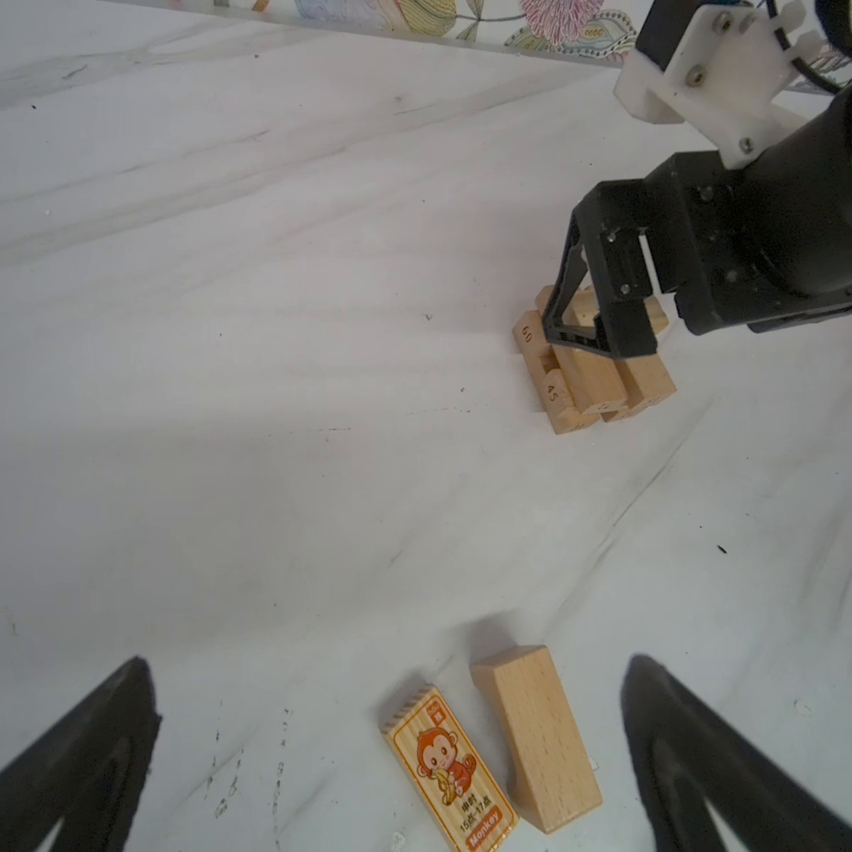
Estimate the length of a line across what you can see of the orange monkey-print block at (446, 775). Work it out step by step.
Physical span ≈ 2.8 cm
Opposite edges: (420, 793), (478, 756)
Apparent span = √((478 − 420)² + (793 − 756)²) = 69 px
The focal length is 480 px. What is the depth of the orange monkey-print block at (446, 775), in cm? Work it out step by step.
Depth = focal length × physical span / apparent span = 480 × 2.8 / 69 = 19.5 cm
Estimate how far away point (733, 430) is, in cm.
33.2
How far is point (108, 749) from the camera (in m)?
0.079
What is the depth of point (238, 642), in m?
0.220
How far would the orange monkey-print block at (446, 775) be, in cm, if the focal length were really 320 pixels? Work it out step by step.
Depth = focal length × physical span / apparent span = 320 × 2.8 / 69 = 13.0 cm
